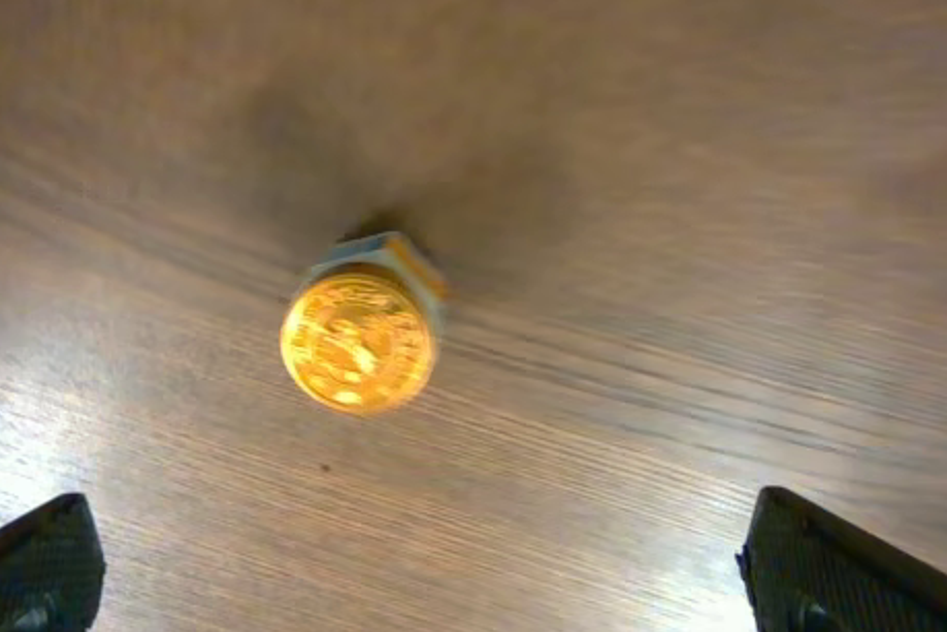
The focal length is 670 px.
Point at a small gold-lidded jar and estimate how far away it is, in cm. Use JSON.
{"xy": [360, 333], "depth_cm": 17.3}
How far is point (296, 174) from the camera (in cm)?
21.6
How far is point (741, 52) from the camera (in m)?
0.198
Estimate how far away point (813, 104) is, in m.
0.201
